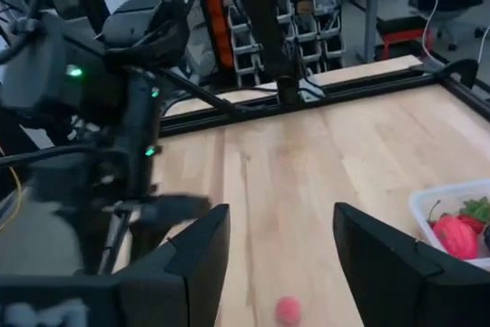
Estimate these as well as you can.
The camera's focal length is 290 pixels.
Question: A vertical line sweeps across the photo from left to right. Which does it reach last, the pink ball at (289, 304) or the red strawberry at (475, 225)?
Answer: The red strawberry

Question: If I want a cropped picture showing the red strawberry at (475, 225) without the pink ball at (289, 304), should I cut from the right or left side?
Answer: Left

